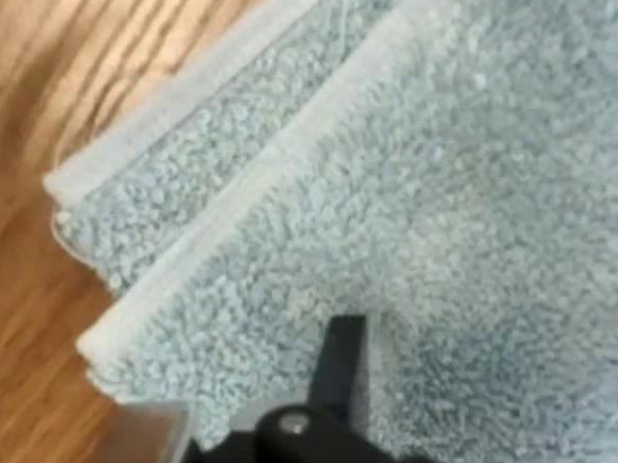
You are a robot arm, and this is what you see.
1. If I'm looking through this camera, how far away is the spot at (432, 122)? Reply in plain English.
16.3 centimetres, roughly.
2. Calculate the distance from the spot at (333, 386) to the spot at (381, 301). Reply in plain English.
Estimated: 4.9 centimetres.
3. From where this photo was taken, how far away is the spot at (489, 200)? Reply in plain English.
16.5 centimetres, roughly.
